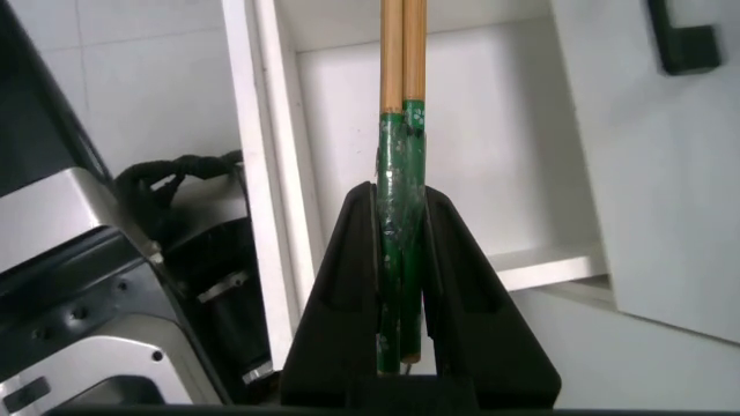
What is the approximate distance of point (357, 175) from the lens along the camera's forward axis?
1.457 ft

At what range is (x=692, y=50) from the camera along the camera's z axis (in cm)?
16.8

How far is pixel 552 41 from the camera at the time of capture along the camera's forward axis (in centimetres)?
46.1

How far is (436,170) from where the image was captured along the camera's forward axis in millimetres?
443
